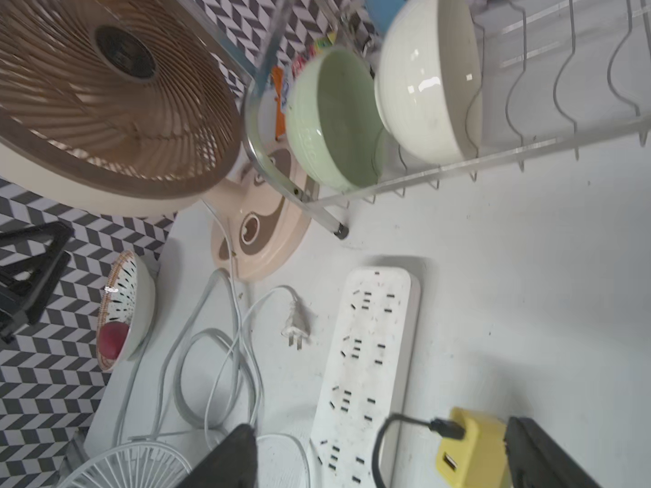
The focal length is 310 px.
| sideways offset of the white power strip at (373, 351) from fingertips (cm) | 1.7 to the right |
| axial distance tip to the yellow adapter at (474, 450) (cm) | 4.8 |
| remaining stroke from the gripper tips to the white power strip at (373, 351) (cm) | 13.6 |
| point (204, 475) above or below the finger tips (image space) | below |
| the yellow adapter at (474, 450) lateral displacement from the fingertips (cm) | 6.8 to the right |
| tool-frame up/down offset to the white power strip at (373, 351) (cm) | 9.9 down |
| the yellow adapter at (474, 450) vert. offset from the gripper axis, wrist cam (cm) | 8.4 down |
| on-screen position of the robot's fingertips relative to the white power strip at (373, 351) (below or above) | below |
